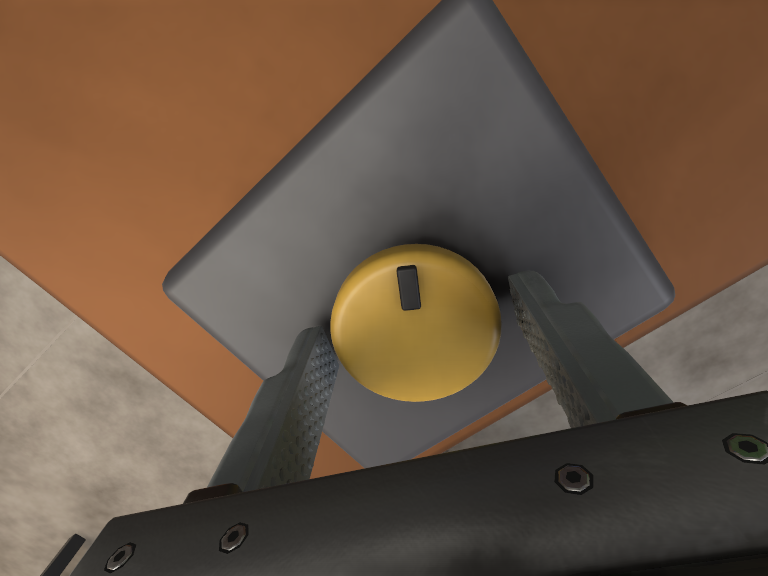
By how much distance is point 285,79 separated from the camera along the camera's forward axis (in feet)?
0.556

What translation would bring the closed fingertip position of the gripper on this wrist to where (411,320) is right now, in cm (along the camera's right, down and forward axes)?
(-0.4, -0.3, -2.6)

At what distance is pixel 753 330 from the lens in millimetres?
1089

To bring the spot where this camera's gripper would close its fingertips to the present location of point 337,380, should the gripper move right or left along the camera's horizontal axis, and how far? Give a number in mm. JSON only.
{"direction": "left", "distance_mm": 33}

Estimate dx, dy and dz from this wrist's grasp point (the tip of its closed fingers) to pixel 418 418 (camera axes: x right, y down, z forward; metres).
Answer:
(0.003, 0.045, 0.028)

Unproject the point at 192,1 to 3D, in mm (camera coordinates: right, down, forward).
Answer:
(-77, -115, 159)

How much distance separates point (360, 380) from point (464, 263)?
0.053 m

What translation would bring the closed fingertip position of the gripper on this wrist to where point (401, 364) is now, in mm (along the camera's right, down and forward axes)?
(-7, 12, -19)

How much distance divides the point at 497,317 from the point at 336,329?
5.1 centimetres

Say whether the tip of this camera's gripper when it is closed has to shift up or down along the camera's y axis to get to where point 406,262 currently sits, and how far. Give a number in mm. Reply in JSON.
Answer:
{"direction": "up", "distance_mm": 21}

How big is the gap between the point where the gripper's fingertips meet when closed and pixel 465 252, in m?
0.032

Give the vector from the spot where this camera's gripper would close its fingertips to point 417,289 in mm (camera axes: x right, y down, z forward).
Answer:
(-3, -13, -34)

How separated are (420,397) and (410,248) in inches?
2.06

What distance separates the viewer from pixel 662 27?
0.157m

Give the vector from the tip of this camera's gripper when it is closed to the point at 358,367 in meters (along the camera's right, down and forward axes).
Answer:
(-0.022, 0.013, -0.018)

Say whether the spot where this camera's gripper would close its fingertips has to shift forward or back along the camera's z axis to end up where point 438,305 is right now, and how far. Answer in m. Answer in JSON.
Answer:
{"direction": "back", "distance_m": 0.029}

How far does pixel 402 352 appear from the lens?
13.0cm

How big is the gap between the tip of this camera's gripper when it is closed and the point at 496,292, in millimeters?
32

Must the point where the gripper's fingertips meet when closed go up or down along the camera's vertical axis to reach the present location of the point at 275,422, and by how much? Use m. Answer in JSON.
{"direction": "down", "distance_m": 0.023}

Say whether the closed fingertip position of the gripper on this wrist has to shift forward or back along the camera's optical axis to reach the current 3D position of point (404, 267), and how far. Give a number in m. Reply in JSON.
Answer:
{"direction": "back", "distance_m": 0.035}
